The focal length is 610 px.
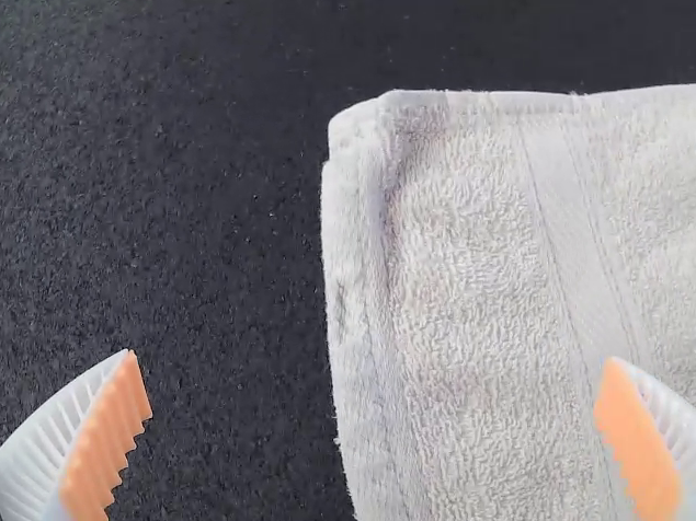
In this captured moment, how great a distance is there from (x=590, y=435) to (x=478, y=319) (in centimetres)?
4.6

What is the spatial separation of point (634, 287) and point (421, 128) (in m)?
0.082

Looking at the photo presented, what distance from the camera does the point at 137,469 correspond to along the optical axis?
15.5 cm

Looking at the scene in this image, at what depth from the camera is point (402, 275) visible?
0.169 metres

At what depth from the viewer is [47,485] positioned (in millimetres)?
83

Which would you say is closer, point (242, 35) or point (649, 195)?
point (649, 195)

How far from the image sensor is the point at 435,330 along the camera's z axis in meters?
0.163

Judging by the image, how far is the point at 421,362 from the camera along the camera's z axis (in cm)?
16.0

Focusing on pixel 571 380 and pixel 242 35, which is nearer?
pixel 571 380

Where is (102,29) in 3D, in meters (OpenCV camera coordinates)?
(-0.107, -0.100, 0.221)

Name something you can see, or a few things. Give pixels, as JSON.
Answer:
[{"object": "smooth woven band", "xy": [578, 227]}]

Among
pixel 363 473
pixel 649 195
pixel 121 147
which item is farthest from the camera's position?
pixel 121 147

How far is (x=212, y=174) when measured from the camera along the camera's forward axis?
0.188m

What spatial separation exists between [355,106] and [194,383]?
0.099m

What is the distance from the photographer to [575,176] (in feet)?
0.583

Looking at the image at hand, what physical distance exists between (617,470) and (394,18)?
17.2 centimetres

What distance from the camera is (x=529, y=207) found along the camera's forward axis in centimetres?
17.5

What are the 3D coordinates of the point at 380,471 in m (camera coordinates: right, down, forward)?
(0.008, 0.055, 0.150)
